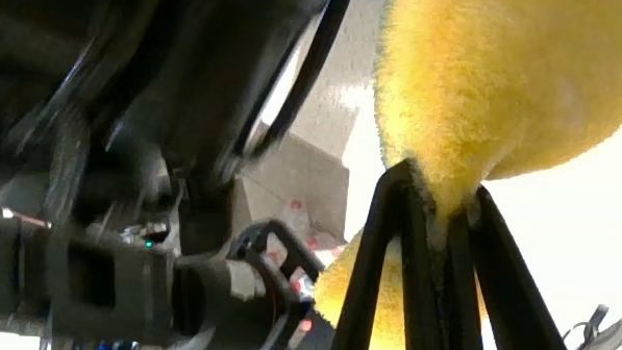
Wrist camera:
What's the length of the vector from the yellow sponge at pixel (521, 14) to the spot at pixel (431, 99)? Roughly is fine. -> ~20 mm
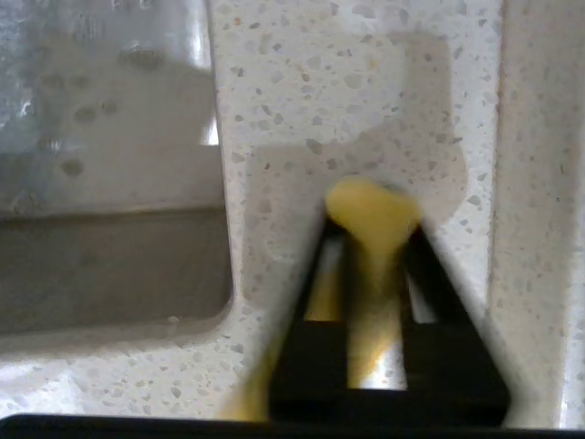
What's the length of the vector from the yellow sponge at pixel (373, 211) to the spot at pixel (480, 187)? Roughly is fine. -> ~48 mm
